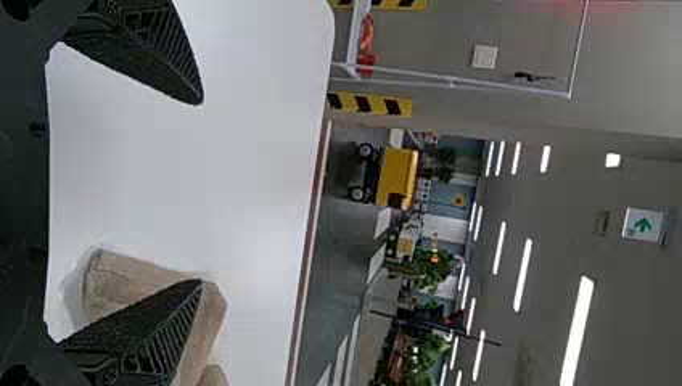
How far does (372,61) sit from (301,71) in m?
1.591

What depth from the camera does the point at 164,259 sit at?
0.363 m

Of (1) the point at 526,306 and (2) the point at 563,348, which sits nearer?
(2) the point at 563,348

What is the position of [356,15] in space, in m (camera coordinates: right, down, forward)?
(0.080, -0.931, 1.830)

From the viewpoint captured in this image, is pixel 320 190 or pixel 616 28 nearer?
pixel 616 28

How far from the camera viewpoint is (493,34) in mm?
1959

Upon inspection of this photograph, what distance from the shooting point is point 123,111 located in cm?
29.1

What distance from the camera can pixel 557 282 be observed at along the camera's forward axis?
4.414 metres

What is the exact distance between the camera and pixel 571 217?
430.7cm

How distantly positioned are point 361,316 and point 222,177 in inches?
268.08

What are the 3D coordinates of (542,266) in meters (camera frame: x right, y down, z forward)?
(2.952, 1.094, 5.062)

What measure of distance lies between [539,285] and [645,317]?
253.1cm

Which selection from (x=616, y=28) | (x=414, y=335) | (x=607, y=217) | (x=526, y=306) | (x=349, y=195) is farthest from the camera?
(x=414, y=335)

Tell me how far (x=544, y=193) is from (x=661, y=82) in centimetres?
422.1

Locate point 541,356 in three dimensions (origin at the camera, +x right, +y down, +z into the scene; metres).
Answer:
(2.607, 2.148, 4.494)

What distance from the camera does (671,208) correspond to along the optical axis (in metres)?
2.531

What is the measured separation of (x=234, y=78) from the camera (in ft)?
1.363

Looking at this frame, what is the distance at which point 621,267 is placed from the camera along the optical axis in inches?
118.61

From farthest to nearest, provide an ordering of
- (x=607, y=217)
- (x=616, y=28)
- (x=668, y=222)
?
1. (x=607, y=217)
2. (x=668, y=222)
3. (x=616, y=28)

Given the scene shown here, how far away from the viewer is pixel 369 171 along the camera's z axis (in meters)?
4.360

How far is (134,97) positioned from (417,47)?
2.040 metres

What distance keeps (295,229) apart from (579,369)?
4.051 metres
